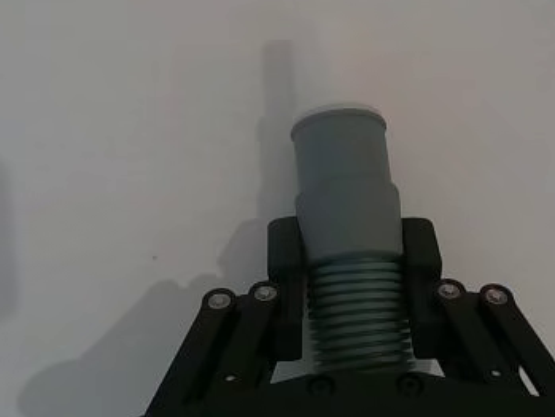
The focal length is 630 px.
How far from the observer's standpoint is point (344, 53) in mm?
199

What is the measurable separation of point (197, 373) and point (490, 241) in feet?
0.324

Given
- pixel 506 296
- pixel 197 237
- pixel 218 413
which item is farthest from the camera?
pixel 197 237

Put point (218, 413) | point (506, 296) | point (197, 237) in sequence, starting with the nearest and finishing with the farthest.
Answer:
point (218, 413) → point (506, 296) → point (197, 237)

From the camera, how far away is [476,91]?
19.9 cm

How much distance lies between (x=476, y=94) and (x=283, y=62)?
0.208ft

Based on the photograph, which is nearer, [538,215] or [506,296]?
[506,296]

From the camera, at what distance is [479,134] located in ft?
0.639

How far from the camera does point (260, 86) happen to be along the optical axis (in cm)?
19.3

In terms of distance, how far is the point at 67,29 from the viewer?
19.3cm

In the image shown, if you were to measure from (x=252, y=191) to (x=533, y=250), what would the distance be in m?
0.087

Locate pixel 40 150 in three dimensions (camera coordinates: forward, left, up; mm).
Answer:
(183, 67, 17)

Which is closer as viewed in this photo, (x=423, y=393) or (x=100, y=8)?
(x=423, y=393)

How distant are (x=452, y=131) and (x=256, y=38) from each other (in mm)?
69

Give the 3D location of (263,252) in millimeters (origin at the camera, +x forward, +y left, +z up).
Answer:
(182, 4, -12)

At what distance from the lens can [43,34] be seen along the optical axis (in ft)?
0.631

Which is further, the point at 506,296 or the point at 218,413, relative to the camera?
the point at 506,296

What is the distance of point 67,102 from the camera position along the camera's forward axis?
187 millimetres

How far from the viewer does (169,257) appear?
7.04 inches

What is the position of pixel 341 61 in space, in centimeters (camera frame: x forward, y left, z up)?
(19.8, -2.1, 4.7)

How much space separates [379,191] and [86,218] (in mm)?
82

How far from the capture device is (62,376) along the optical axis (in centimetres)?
16.9
